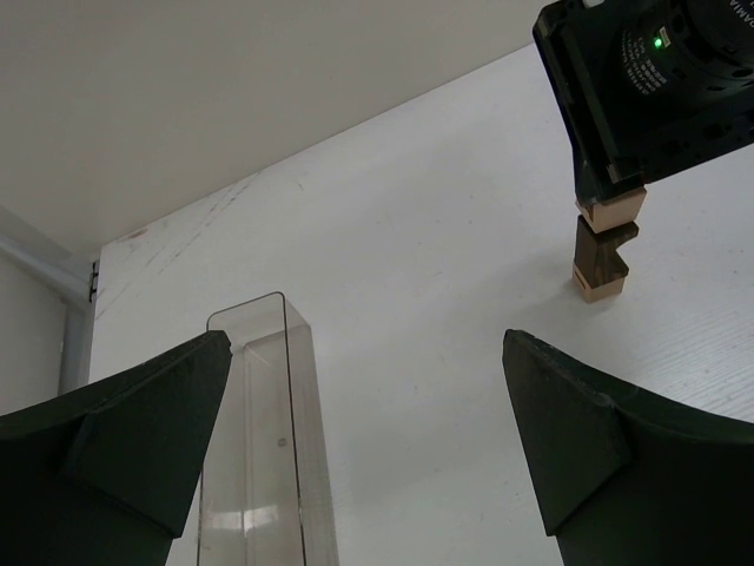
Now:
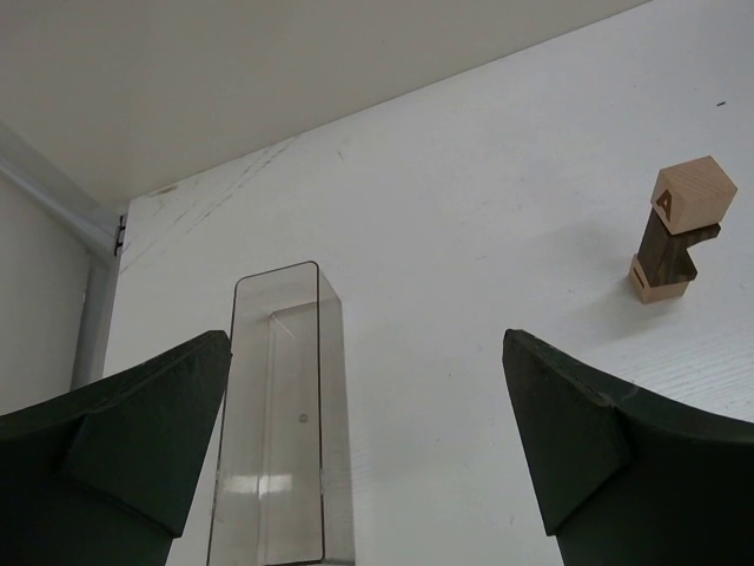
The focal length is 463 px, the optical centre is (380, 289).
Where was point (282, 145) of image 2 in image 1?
[245, 182]
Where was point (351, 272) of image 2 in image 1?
[318, 298]
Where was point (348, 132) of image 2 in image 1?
[306, 165]
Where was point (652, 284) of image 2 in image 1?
[592, 285]
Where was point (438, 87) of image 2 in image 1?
[388, 116]
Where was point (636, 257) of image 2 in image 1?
[574, 261]
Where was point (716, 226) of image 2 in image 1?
[634, 225]
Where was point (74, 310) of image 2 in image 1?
[53, 360]
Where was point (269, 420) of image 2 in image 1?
[249, 447]
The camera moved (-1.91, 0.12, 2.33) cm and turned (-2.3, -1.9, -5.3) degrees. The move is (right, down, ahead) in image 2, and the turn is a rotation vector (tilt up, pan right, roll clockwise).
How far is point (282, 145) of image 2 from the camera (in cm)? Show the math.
Match in image 1: (245, 182)
Lens distortion: small
With the camera's turn undone = (245, 182) rotated by (2.3, 1.9, 5.3) degrees = (271, 152)
Shift in x = 271 − 282 = -11 px
Pixels from centre = 271 − 380 = -109 px
Depth = (focal length × move right − pixels from centre × move ahead) ÷ shift = (463 × (-1.91) − (-109) × 2.33) ÷ (-11) = (-884.33 − (-253.97)) ÷ (-11) = -630.36 ÷ (-11) = 57.3 cm
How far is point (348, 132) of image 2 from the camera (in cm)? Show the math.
Match in image 1: (306, 165)
Lens distortion: small
With the camera's turn undone = (306, 165) rotated by (2.3, 1.9, 5.3) degrees = (334, 140)
Shift in x = 334 − 348 = -14 px
Pixels from centre = 334 − 380 = -46 px
Depth = (focal length × move right − pixels from centre × move ahead) ÷ shift = (463 × (-1.91) − (-46) × 2.33) ÷ (-14) = (-884.33 − (-107.18)) ÷ (-14) = -777.15 ÷ (-14) = 55.5 cm
